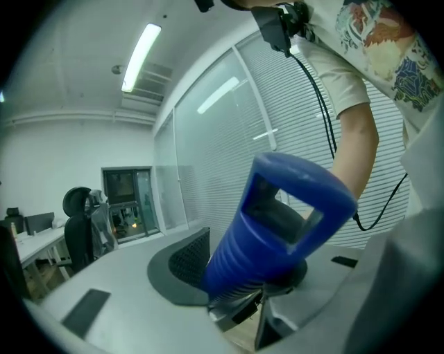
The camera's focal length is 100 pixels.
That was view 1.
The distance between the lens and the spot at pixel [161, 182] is 7.0 feet.
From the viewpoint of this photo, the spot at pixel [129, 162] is 7.1 feet away.
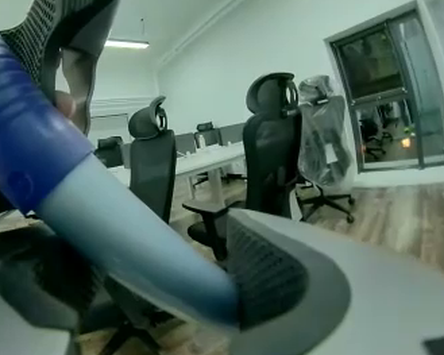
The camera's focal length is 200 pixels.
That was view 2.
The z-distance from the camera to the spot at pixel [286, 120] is 3.6 feet.
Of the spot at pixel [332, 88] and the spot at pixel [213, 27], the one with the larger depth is the spot at pixel [213, 27].
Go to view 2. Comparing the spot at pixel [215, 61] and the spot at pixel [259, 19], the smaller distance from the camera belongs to the spot at pixel [259, 19].
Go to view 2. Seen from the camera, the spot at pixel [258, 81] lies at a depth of 2.8 feet.
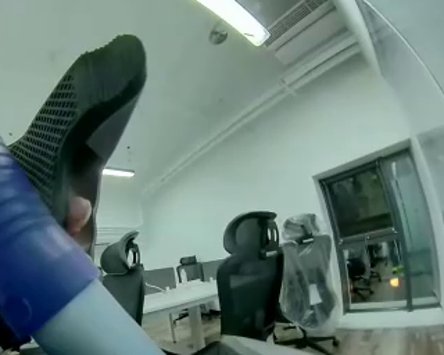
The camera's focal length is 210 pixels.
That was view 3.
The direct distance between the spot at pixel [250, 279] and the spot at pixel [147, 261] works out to 16.7 feet.
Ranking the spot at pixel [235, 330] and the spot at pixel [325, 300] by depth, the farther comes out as the spot at pixel [325, 300].
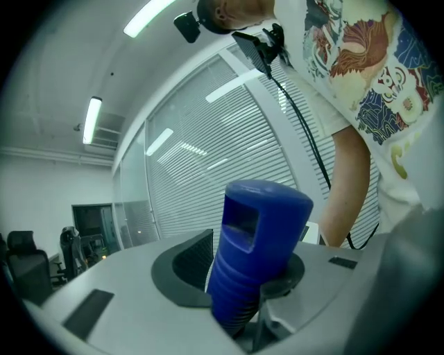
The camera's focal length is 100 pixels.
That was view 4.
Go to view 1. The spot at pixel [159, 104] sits 7.1 feet from the camera.
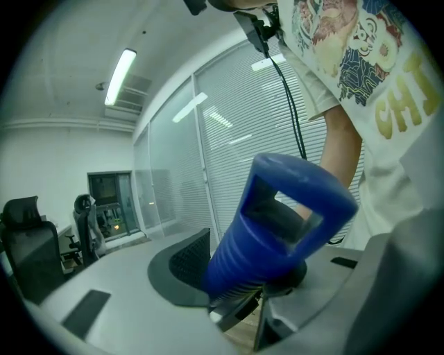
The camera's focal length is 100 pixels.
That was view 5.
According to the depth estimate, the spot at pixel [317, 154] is 1.8 feet from the camera.
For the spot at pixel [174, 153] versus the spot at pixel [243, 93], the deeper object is the spot at pixel [174, 153].
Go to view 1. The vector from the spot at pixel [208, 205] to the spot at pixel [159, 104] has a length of 9.6 feet.
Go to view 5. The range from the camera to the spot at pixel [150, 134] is 5.7 feet.
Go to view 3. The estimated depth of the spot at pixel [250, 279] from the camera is 2.8 feet.
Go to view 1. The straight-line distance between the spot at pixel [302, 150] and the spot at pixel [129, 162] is 11.0 feet.
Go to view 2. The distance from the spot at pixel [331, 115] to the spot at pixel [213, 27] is 10.1 feet.
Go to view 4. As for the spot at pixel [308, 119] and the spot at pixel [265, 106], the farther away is the spot at pixel [265, 106].
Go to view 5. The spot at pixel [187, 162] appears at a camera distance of 3.8 feet.
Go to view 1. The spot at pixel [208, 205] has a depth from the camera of 3.6 feet.
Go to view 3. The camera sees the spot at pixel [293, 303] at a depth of 5.5 feet.
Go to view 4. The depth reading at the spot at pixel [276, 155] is 1.7 feet.
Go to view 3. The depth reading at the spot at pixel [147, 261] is 16.8 feet.
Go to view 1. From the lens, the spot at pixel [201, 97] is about 3.6 feet away.
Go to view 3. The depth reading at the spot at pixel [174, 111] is 12.8 feet.
